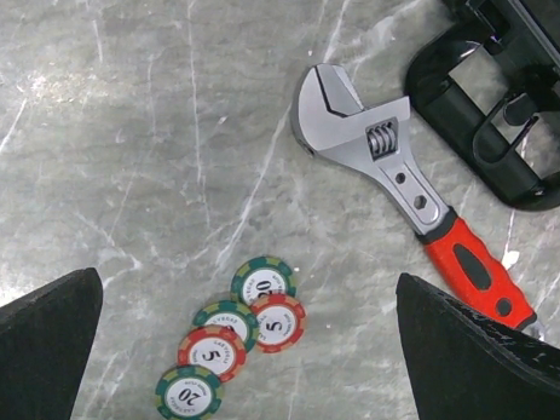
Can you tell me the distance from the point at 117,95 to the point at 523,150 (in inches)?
10.14

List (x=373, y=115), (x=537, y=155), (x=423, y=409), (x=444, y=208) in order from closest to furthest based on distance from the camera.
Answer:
(x=423, y=409) < (x=373, y=115) < (x=444, y=208) < (x=537, y=155)

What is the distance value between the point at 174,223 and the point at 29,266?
8.0cm

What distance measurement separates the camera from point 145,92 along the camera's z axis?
10.81 inches

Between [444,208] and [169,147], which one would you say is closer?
[169,147]

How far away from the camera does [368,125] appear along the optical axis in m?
0.30

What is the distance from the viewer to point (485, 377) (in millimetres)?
90

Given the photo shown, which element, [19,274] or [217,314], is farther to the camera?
[217,314]

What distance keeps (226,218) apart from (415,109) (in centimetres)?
12.8

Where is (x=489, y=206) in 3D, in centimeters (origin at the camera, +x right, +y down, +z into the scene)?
(13.8, -0.2, 34.8)

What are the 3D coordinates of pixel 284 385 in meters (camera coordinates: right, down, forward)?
(0.003, 0.111, 0.328)

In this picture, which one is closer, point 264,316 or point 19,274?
point 19,274

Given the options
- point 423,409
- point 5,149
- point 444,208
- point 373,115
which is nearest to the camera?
point 423,409

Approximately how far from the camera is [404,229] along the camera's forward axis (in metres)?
0.33

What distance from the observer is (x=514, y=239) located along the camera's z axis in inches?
14.13

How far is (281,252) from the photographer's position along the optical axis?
1.023 ft

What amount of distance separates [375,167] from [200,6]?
0.432 ft

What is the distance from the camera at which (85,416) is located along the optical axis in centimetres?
29.5

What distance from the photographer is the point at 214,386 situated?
0.31 m

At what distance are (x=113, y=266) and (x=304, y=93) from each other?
0.464 feet

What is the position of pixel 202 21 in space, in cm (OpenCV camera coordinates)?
(-4.1, -10.0, 27.7)

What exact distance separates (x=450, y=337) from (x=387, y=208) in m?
0.23

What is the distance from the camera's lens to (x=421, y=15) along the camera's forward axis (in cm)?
31.1
